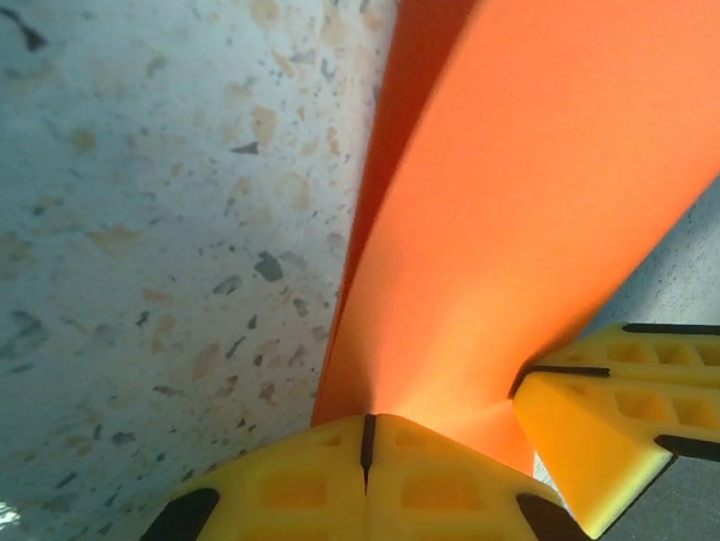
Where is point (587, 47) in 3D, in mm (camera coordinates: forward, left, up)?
(83, -41, 40)

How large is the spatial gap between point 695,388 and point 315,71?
0.408 ft

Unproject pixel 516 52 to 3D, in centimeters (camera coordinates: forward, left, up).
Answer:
(7.3, -2.5, 3.4)

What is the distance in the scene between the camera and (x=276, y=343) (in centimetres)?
6.8

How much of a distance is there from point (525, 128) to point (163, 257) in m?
0.065

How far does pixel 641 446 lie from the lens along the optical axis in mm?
107

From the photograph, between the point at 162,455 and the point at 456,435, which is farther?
the point at 456,435

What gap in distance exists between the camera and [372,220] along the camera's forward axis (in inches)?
2.74

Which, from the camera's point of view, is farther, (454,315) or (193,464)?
(454,315)

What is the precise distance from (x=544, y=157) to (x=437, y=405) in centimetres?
6.0

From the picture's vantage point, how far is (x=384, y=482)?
0.066 m

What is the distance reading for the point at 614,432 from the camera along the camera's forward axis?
0.112m

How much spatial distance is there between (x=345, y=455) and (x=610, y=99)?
0.089 metres

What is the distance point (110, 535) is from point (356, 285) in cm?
4.9

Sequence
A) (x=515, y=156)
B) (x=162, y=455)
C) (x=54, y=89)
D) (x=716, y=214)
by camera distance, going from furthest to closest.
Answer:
(x=716, y=214) > (x=515, y=156) > (x=162, y=455) > (x=54, y=89)

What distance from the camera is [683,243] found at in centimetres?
19.4

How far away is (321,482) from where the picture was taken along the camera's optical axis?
7.0 cm

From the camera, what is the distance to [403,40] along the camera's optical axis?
59 mm

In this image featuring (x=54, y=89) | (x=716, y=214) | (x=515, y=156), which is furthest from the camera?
(x=716, y=214)

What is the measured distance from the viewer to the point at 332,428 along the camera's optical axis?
0.082 m

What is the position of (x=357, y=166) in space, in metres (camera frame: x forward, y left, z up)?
(0.063, 0.000, 0.014)

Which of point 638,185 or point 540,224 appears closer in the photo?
point 540,224
